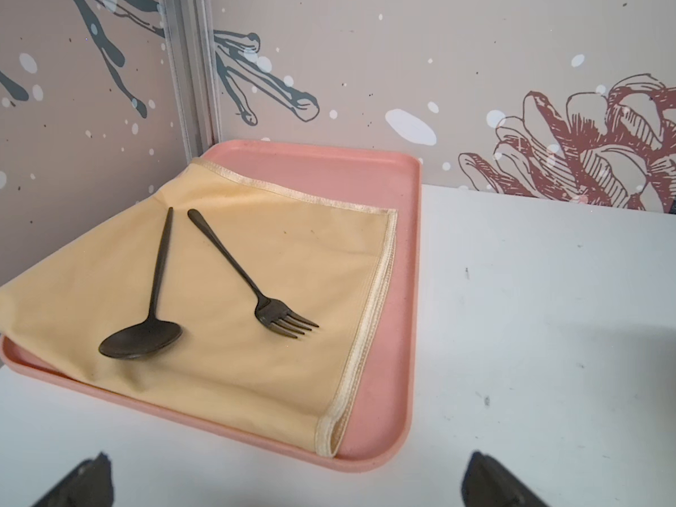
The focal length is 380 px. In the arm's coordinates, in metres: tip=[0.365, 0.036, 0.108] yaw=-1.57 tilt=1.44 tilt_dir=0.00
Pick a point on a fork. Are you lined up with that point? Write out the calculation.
Fork: at (280, 319)
Going straight down, the gripper lands: below the image
Error right in the image ≈ -0.007 m
Error up in the image ≈ 0.146 m
Image right, in the arm's axes = (cos(yaw), sin(yaw)) = (cos(-1.57), sin(-1.57)) = (0.001, -1.000)
Image up, in the arm's axes = (-sin(yaw), cos(yaw)) = (1.000, 0.001)
Move = error right × image right + error up × image up = -0.007 × (0.001, -1.000) + 0.146 × (1.000, 0.001) = (0.146, 0.007) m
Target = tip + move = (0.365, 0.036) + (0.146, 0.007) = (0.511, 0.043) m
Length of the move = √(0.146² + 0.007²) = 0.146 m
Lined up (within 0.02 m)? 0.146 ≥ 0.02, so no
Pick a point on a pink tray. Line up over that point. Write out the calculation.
Pink tray: at (360, 176)
Going straight down, the gripper lands: below the image
Error right in the image ≈ 0.084 m
Error up in the image ≈ 0.373 m
Image right, in the arm's axes = (cos(yaw), sin(yaw)) = (cos(-1.57), sin(-1.57)) = (0.001, -1.000)
Image up, in the arm's axes = (-sin(yaw), cos(yaw)) = (1.000, 0.001)
Move = error right × image right + error up × image up = 0.084 × (0.001, -1.000) + 0.373 × (1.000, 0.001) = (0.373, -0.084) m
Target = tip + move = (0.365, 0.036) + (0.373, -0.084) = (0.738, -0.048) m
Length of the move = √(0.373² + (-0.084)²) = 0.382 m
Lined up before the move (within 0.02 m)? 0.382 ≥ 0.02, so no
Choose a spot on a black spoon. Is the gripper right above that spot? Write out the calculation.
Black spoon: at (137, 341)
Going straight down, the gripper lands: below the image
Error right in the image ≈ -0.096 m
Error up in the image ≈ 0.121 m
Image right, in the arm's axes = (cos(yaw), sin(yaw)) = (cos(-1.57), sin(-1.57)) = (0.001, -1.000)
Image up, in the arm's axes = (-sin(yaw), cos(yaw)) = (1.000, 0.001)
Move = error right × image right + error up × image up = -0.096 × (0.001, -1.000) + 0.121 × (1.000, 0.001) = (0.121, 0.096) m
Target = tip + move = (0.365, 0.036) + (0.121, 0.096) = (0.486, 0.132) m
Length of the move = √(0.121² + 0.096²) = 0.154 m
Lined up (within 0.02 m)? 0.154 ≥ 0.02, so no
